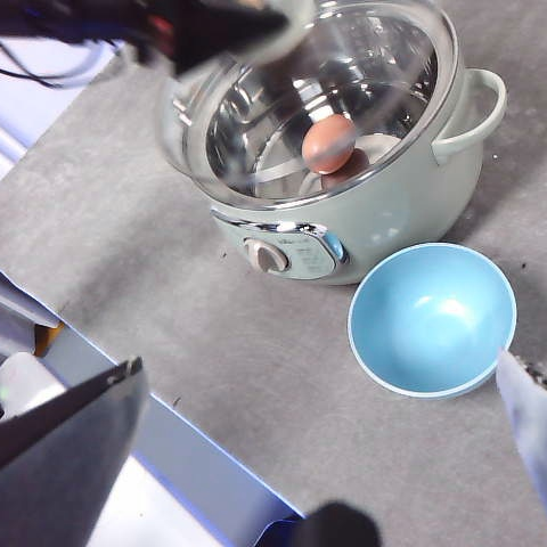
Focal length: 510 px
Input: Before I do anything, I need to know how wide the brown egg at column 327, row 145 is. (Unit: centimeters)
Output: 5.4 cm
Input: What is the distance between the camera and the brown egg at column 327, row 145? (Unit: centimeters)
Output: 44.4 cm
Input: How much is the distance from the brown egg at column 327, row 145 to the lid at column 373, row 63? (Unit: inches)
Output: 3.4 in
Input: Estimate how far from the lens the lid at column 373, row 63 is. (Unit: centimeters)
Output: 45.4 cm
